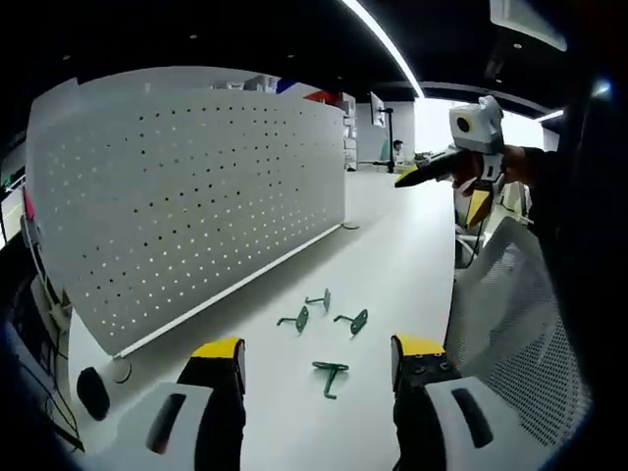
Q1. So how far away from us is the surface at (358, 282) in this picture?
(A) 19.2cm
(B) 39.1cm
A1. (B)

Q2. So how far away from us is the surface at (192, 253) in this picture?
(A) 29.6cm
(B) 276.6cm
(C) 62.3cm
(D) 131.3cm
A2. (A)

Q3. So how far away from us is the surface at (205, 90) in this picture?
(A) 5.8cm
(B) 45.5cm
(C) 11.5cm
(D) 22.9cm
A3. (D)

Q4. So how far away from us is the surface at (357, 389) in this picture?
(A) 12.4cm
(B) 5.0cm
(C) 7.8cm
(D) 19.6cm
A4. (D)

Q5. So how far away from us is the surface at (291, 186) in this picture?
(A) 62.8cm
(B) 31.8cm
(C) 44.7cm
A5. (C)

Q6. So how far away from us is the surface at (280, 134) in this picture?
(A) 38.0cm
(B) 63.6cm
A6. (A)

